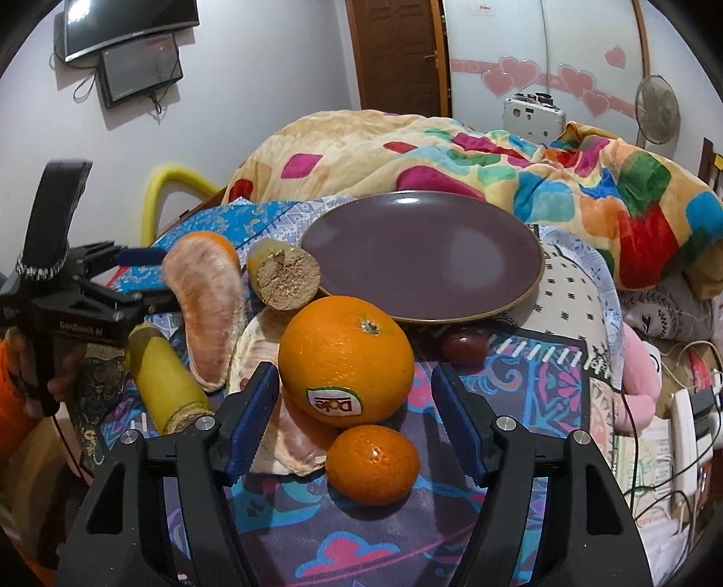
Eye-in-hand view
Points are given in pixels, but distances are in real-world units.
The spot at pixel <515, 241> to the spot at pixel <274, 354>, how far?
~20.2 cm
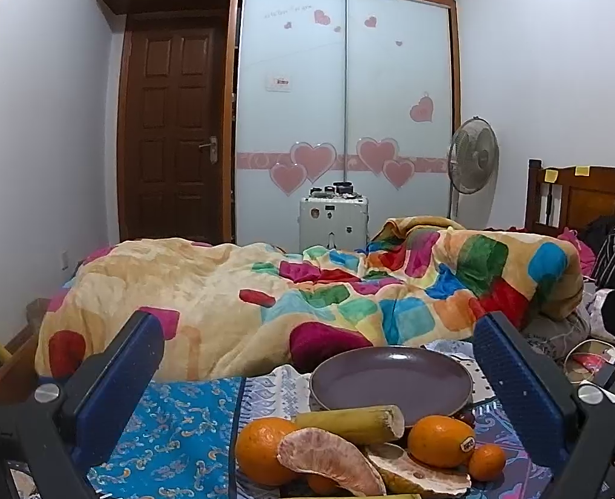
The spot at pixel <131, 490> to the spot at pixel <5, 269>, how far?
~155.3 cm
